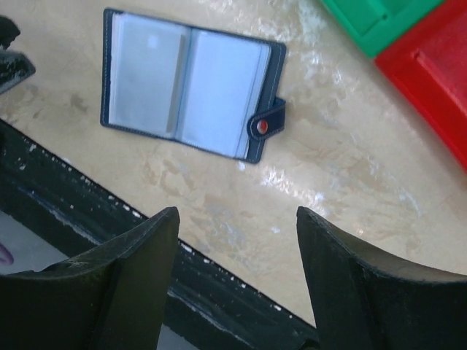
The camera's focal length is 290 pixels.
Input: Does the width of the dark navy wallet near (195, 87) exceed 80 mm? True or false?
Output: true
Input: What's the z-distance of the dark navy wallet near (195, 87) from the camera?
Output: Its depth is about 246 mm.
